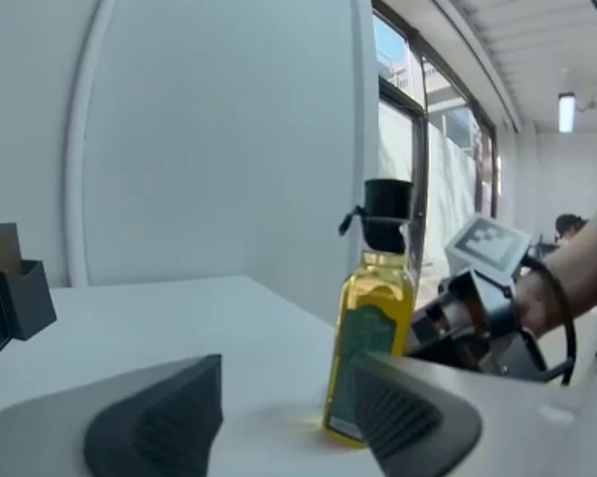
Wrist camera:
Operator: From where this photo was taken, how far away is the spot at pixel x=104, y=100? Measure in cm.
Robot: 38.1
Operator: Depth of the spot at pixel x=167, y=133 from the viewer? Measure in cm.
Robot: 47.9
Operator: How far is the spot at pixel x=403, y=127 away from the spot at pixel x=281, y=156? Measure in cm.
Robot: 118.2
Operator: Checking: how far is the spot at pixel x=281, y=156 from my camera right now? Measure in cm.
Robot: 65.6
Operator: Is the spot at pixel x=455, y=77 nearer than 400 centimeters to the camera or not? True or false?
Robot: true
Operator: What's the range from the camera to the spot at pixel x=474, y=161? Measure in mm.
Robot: 2201
